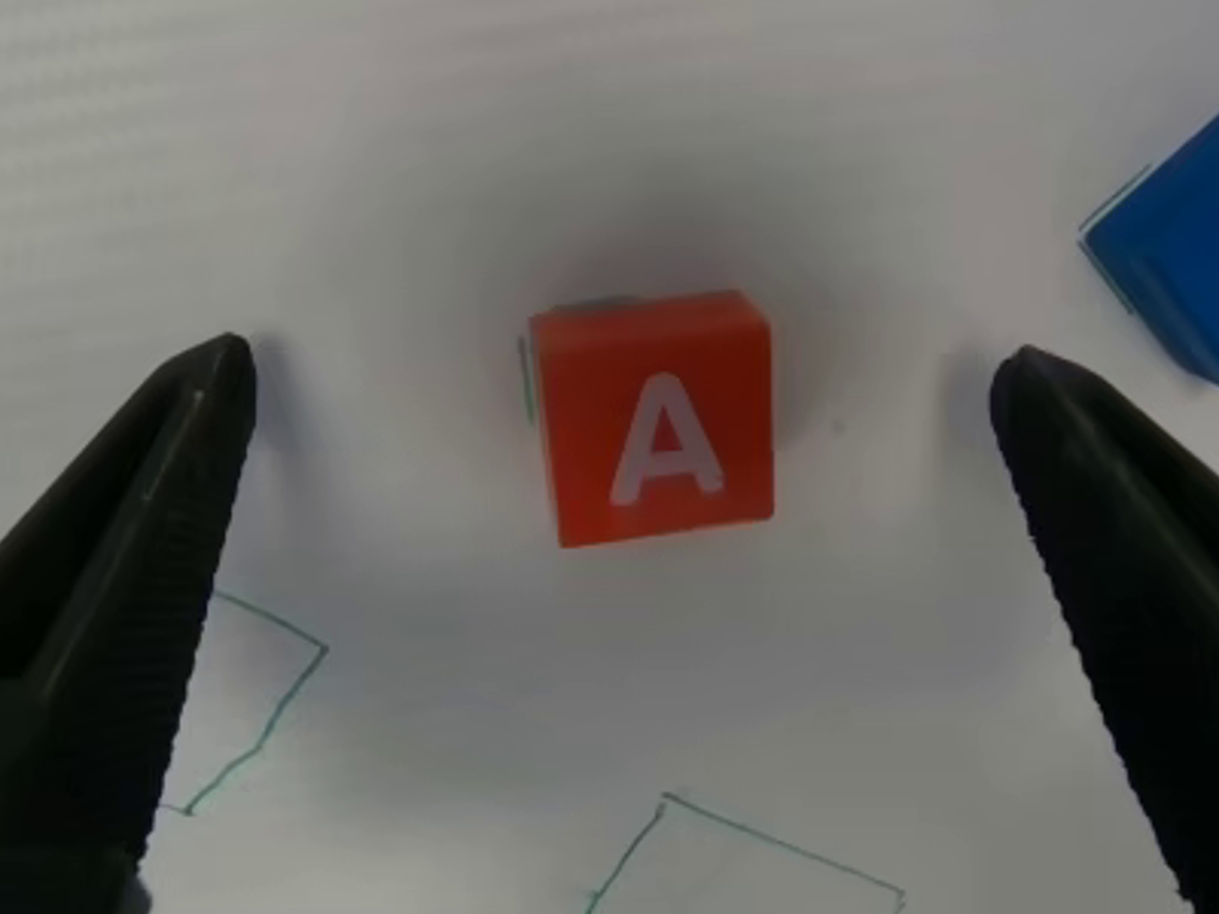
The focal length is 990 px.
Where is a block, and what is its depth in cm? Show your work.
Pixel: (647, 415)
Opposite edges: (543, 431), (770, 401)
Apparent size = √((770 − 543)² + (431 − 401)²) = 229 px
Physical size ≈ 2.9 cm
Depth = focal length × physical size ÷ apparent size = 990 × 2.9 ÷ 229 = 12.5 cm
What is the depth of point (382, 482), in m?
0.14
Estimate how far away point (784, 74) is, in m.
0.13
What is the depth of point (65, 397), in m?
0.13
